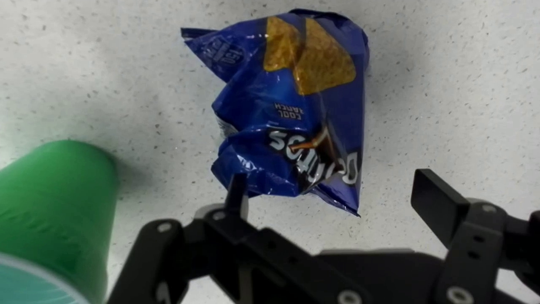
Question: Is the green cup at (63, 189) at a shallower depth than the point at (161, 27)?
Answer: yes

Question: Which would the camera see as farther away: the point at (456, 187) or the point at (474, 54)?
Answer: point at (456, 187)

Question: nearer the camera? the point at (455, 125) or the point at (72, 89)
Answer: point at (72, 89)

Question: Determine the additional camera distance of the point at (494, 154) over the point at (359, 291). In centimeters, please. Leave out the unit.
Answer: 21.5

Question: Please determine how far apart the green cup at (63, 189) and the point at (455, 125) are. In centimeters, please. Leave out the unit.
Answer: 28.0

